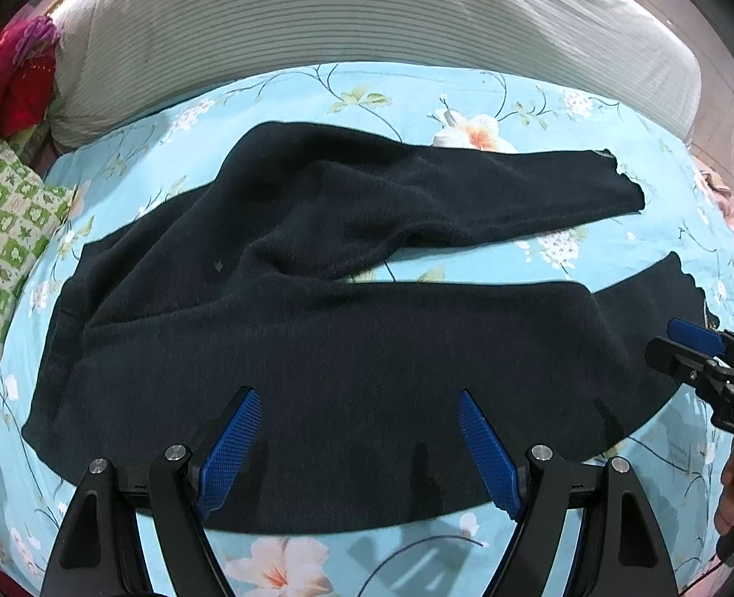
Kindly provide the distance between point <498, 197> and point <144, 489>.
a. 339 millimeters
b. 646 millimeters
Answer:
a
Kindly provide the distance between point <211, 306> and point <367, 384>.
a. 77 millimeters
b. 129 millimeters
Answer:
b
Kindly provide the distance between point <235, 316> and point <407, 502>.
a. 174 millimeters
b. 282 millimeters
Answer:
a
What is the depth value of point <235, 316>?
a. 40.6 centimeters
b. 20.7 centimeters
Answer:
b
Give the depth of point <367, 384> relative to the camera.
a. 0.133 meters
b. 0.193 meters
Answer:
b
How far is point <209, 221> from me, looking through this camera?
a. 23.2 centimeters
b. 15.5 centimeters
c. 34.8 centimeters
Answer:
a
